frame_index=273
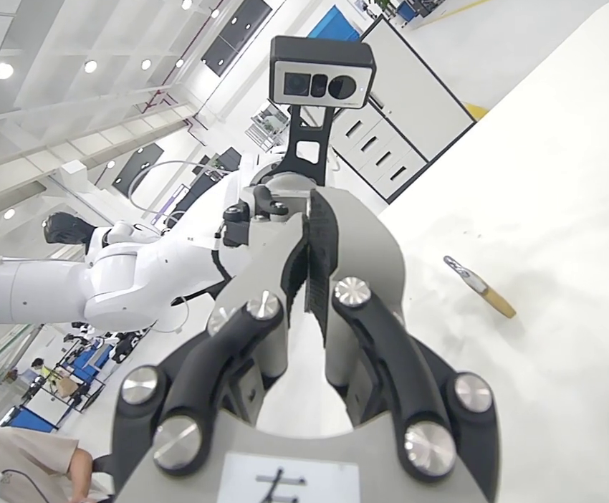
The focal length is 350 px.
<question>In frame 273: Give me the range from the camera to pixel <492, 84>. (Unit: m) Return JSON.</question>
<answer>{"estimate_m": 2.51}</answer>
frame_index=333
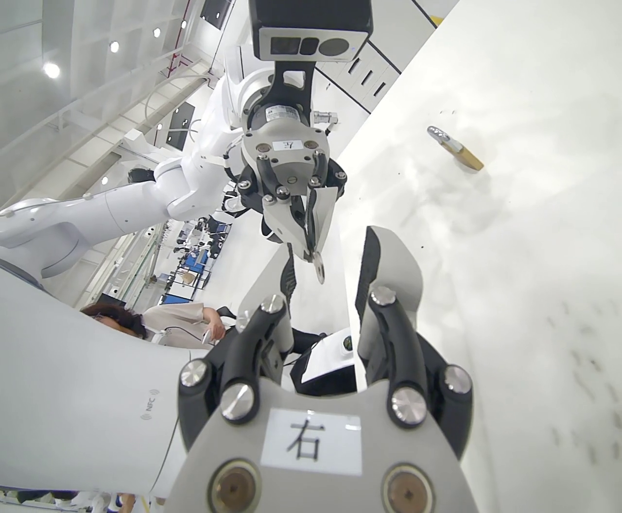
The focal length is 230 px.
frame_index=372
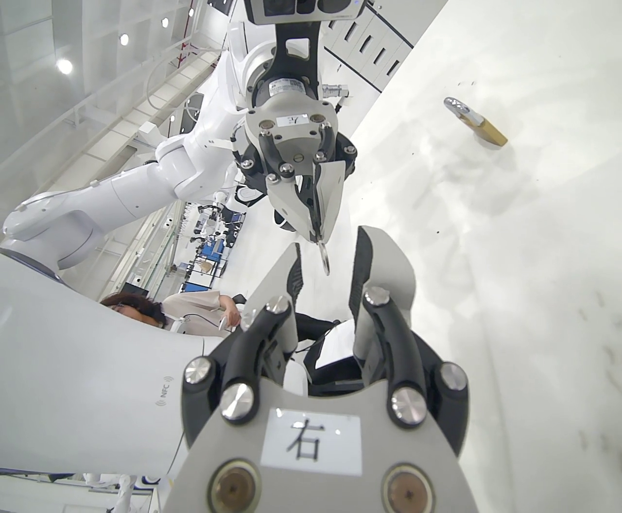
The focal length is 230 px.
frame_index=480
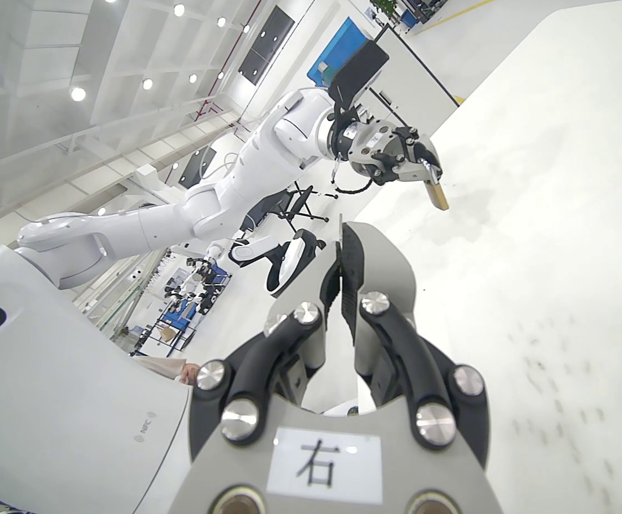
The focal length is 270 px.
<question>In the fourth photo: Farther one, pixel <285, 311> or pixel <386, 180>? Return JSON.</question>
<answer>{"estimate": "pixel <386, 180>"}</answer>
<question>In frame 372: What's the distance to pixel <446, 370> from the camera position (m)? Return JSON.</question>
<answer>{"estimate_m": 0.07}</answer>
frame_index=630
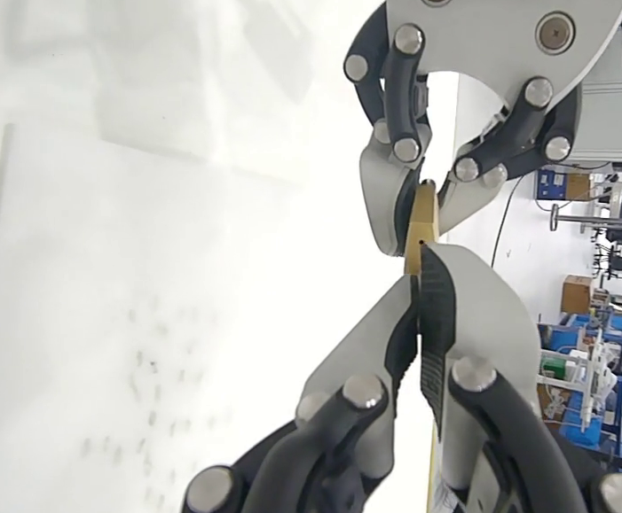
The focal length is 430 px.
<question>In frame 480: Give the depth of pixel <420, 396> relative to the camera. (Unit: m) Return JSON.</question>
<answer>{"estimate_m": 0.06}</answer>
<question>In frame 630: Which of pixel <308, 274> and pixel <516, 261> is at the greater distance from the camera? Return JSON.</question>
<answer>{"estimate": "pixel <516, 261>"}</answer>
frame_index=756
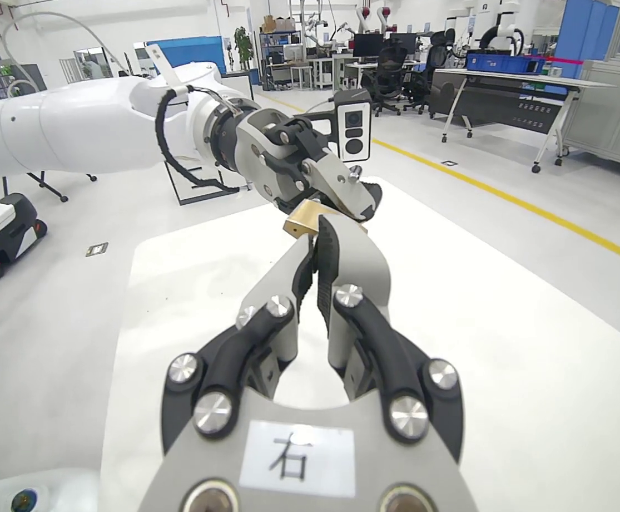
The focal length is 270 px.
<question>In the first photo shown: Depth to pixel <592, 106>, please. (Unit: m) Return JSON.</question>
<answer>{"estimate_m": 0.34}</answer>
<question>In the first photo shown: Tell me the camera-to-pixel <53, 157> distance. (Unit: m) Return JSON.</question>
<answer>{"estimate_m": 4.89}</answer>
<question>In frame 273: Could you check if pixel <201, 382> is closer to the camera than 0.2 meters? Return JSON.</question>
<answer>{"estimate": true}</answer>
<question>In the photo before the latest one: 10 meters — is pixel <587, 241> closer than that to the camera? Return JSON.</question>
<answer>{"estimate": true}</answer>
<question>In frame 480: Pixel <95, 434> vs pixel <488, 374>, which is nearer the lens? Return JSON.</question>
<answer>{"estimate": "pixel <488, 374>"}</answer>
